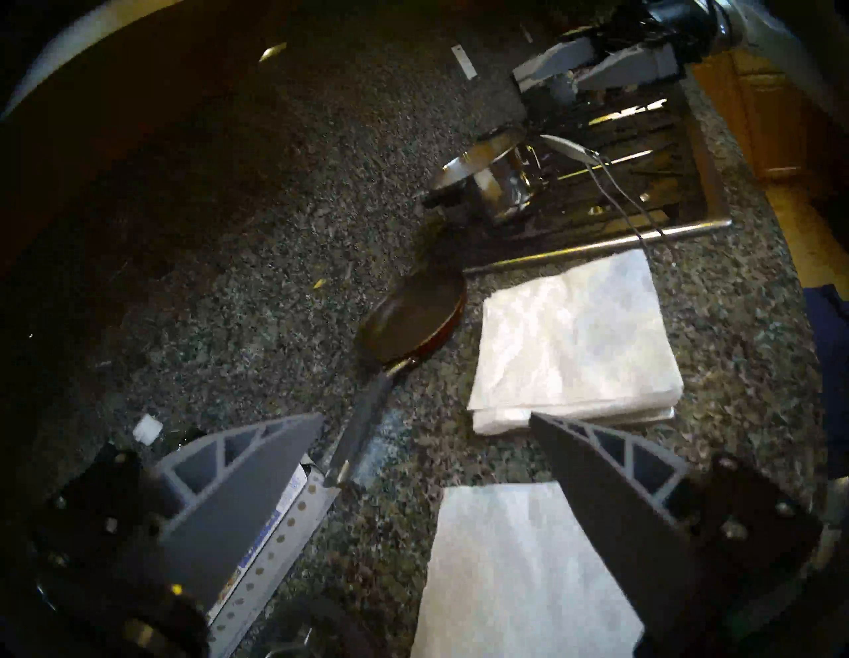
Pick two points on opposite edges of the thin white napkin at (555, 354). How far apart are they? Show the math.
Real size ≈ 16.4 cm
Endpoints: (475, 378), (663, 324)
Size in the image = √((663 − 475)² + (378 − 324)²) = 196 px
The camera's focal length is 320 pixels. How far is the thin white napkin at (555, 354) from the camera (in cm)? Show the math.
Depth = focal length × real size / size in the image = 320 × 16.4 / 196 = 26.8 cm
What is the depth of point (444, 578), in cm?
23.6
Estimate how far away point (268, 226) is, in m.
0.499
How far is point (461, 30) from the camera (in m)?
0.919
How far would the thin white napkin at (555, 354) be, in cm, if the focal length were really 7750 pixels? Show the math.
Depth = focal length × real size / size in the image = 7750 × 16.4 / 196 = 648.5 cm
